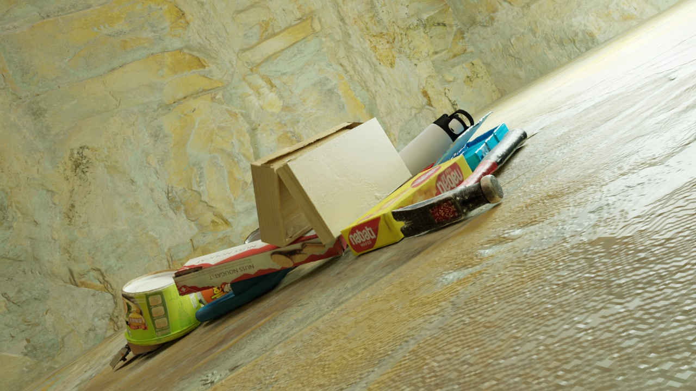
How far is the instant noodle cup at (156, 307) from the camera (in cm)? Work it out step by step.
Edges: (123, 306), (201, 306)
Physical size across the view ≈ 14.4 cm
Size in pixels = 201 - 123 = 78 px
Focal length ≈ 500 px
Depth = focal length · physical size / size in pixels = 500 · 14.4 / 78 = 92.3 cm
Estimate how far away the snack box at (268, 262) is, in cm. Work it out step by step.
Edges: (173, 280), (342, 236)
Physical size across the view ≈ 27.5 cm
Size in pixels = √((342 - 173)² + (280 - 236)²) = 175 px
Depth = focal length · physical size / size in pixels = 500 · 27.5 / 175 = 78.6 cm
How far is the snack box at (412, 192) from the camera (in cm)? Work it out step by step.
Edges: (351, 250), (466, 163)
Physical size across the view ≈ 20.1 cm
Size in pixels = √((466 - 351)² + (250 - 163)²) = 144 px
Depth = focal length · physical size / size in pixels = 500 · 20.1 / 144 = 69.8 cm
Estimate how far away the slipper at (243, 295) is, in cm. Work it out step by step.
Edges: (195, 317), (291, 269)
Physical size across the view ≈ 18.6 cm
Size in pixels = √((291 - 195)² + (317 - 269)²) = 107 px
Depth = focal length · physical size / size in pixels = 500 · 18.6 / 107 = 86.9 cm
